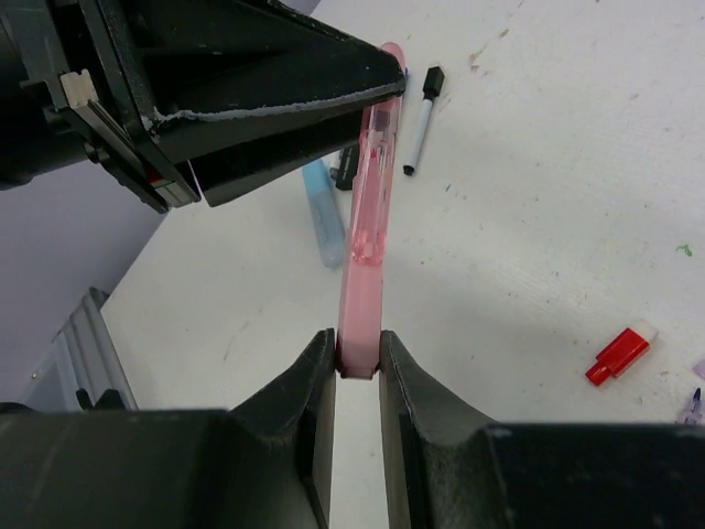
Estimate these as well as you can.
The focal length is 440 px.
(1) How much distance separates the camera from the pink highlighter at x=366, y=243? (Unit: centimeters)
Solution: 13.6
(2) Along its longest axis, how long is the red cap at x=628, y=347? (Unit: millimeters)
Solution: 44
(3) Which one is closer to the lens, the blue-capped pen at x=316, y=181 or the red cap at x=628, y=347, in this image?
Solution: red cap
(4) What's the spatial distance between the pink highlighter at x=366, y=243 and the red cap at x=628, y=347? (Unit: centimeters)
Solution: 16.8
